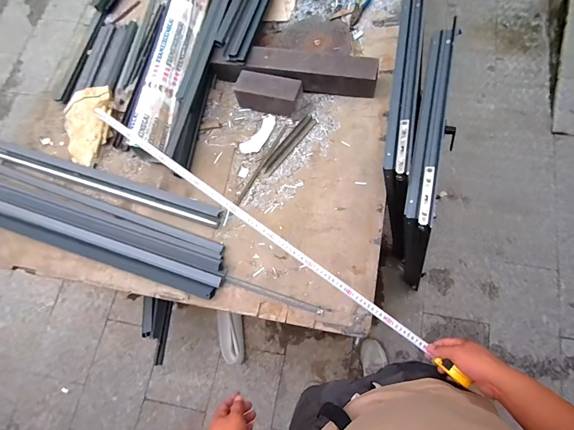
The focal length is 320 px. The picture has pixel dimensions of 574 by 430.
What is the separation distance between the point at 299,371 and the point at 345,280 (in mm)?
779

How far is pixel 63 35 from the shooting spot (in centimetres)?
229.3

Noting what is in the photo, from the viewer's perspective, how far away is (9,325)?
1.622 meters

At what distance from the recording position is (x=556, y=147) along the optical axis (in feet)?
5.122

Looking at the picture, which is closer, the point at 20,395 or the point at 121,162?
the point at 121,162

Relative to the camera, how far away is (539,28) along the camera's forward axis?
73.99 inches

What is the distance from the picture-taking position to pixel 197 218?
3.090 feet

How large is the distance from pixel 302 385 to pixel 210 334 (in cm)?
46.6

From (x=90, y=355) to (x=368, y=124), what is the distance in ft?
5.180

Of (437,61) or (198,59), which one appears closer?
(437,61)

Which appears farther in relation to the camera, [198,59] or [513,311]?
[513,311]

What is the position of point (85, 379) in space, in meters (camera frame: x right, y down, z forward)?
(-0.902, 0.743, 1.508)

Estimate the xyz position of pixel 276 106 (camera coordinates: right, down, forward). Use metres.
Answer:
(-0.029, -0.338, 1.029)

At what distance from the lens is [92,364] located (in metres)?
1.526

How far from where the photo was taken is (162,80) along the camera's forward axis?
3.309 ft

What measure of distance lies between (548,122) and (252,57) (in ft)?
5.209

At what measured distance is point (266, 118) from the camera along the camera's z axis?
3.454 feet

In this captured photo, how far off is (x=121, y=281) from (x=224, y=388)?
79.1cm

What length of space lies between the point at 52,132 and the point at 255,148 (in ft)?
2.178

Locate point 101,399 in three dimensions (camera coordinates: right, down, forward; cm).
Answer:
(-80.9, 81.4, 146.1)

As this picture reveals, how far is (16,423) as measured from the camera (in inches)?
58.21

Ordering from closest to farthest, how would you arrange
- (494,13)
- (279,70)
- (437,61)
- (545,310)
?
(437,61)
(279,70)
(545,310)
(494,13)

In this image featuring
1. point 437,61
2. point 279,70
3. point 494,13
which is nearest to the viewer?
point 437,61
